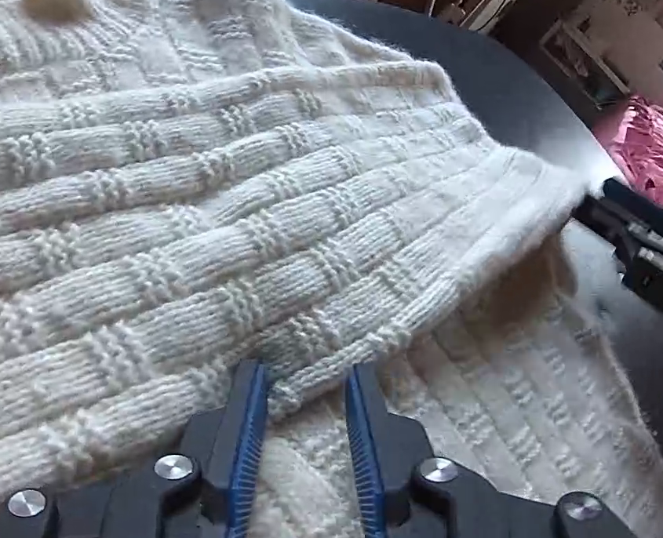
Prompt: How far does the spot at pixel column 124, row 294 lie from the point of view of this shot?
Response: Depth: 10.5 centimetres.

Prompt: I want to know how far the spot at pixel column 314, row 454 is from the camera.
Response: The depth is 12.0 centimetres.

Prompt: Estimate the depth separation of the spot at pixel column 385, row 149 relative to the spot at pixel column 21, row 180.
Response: The spot at pixel column 385, row 149 sits 9.5 centimetres further back.

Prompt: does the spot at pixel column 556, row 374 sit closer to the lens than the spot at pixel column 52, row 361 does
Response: nope

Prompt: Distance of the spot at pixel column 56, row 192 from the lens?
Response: Close to 10.7 centimetres.

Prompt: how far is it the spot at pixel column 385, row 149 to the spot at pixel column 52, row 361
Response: They're about 15.3 centimetres apart.

